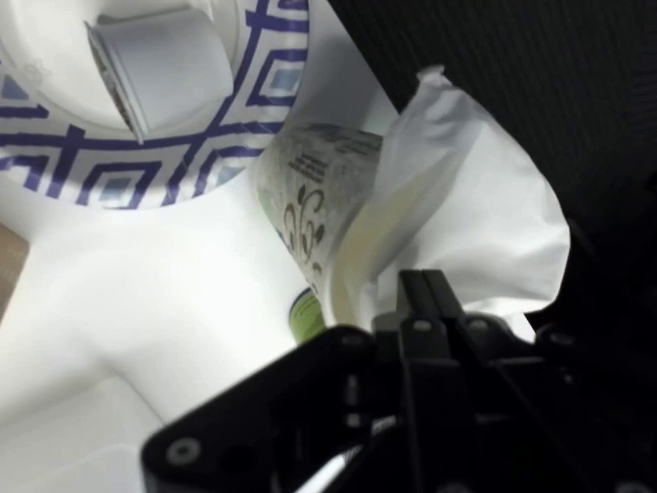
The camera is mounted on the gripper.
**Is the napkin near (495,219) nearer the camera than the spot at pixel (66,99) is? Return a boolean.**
true

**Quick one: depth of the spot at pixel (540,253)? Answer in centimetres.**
about 17.0 centimetres

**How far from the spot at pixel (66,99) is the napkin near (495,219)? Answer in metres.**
about 0.187 metres

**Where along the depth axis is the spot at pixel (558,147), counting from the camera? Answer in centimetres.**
about 131.7 centimetres

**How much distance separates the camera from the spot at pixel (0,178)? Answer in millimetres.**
about 229 millimetres

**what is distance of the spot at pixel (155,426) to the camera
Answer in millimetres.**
about 303 millimetres

